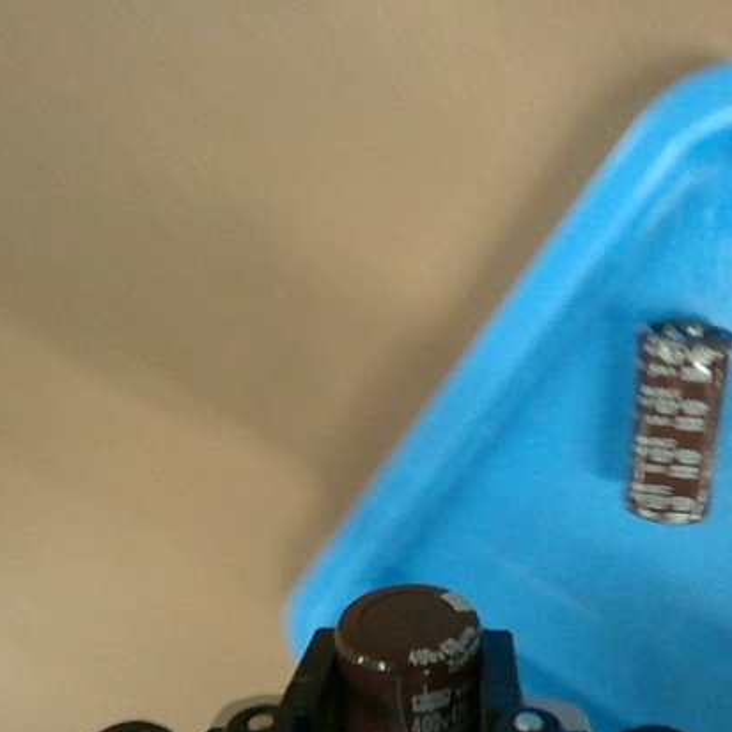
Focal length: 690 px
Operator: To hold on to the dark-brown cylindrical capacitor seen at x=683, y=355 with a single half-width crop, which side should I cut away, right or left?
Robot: Left
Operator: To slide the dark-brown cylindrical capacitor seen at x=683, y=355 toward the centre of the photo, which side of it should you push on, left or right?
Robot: Right
